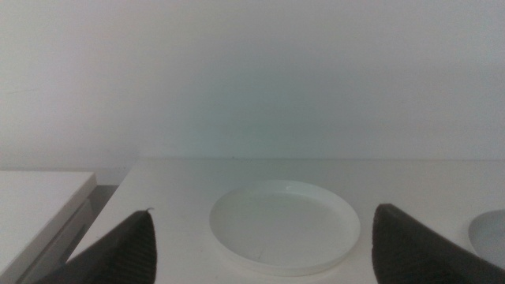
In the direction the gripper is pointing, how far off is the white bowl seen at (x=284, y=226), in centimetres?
29.2 cm
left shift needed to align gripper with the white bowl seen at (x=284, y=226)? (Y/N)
N
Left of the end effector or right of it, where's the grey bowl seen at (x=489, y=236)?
right
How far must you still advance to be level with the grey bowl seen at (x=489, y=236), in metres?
0.271 m
